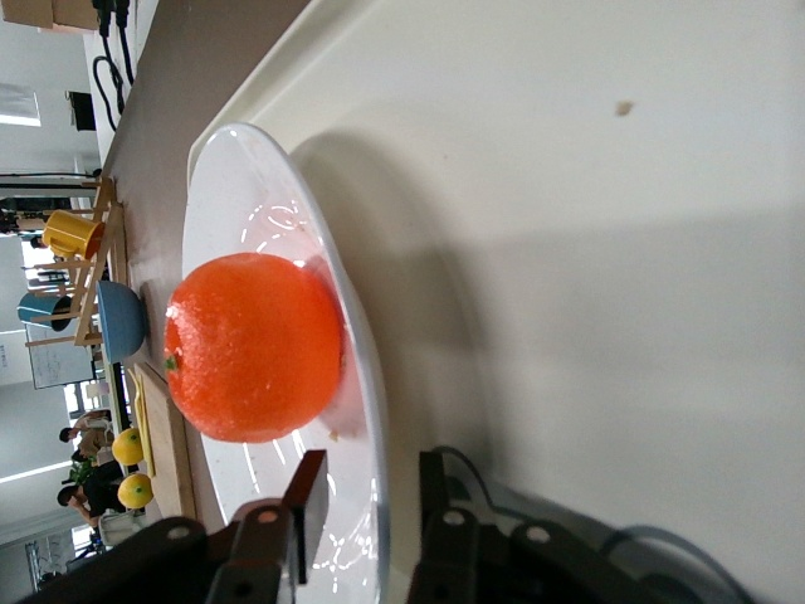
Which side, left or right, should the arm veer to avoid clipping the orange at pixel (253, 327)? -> right
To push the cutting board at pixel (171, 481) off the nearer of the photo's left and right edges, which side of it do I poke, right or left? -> right
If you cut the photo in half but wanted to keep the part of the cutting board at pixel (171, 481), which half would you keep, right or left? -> left
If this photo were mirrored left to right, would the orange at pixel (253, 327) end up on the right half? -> yes
